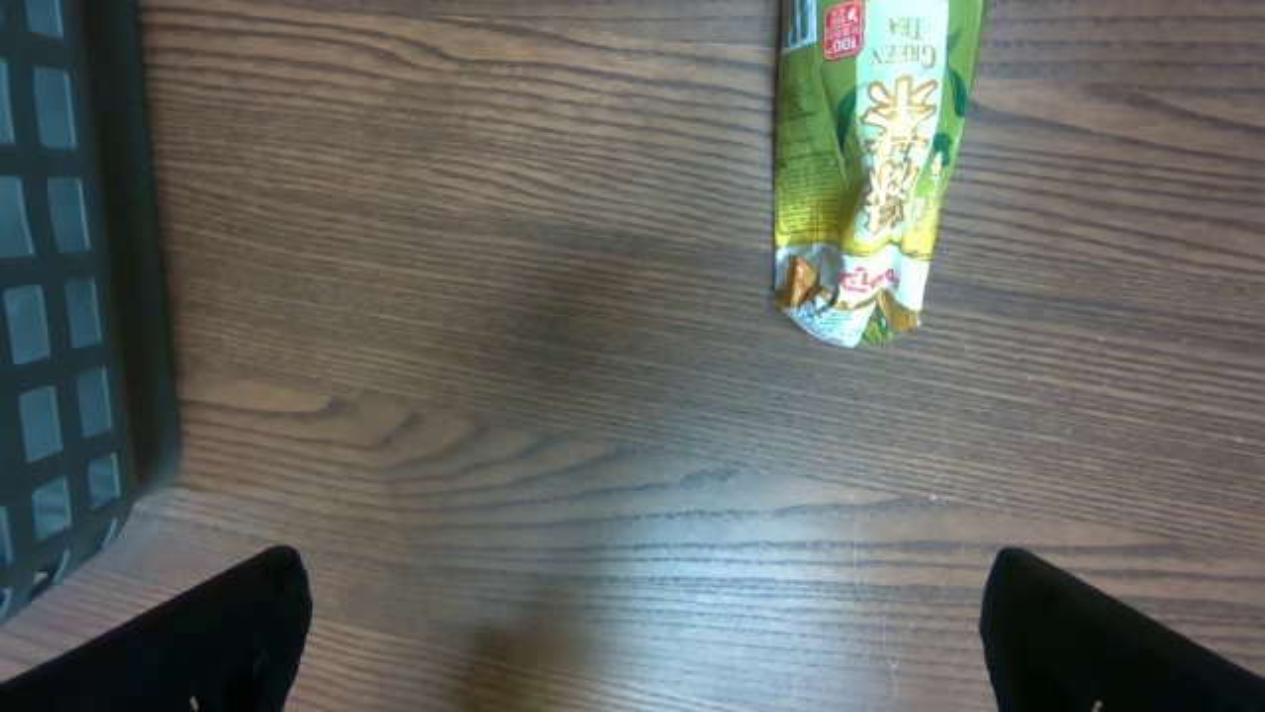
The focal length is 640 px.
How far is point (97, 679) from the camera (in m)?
0.062
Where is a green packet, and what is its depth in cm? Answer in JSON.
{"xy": [880, 56], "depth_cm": 18.6}
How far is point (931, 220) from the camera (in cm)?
20.1
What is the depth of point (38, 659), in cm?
36.8
